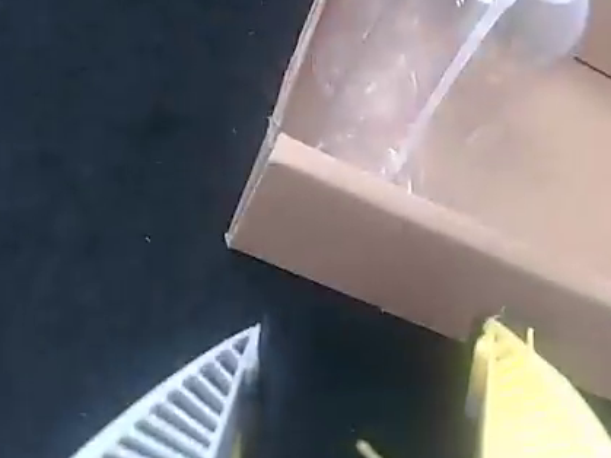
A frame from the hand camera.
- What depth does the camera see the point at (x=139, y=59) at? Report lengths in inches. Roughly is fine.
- 8 in
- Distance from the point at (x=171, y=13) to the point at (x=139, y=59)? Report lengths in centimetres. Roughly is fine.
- 2 cm
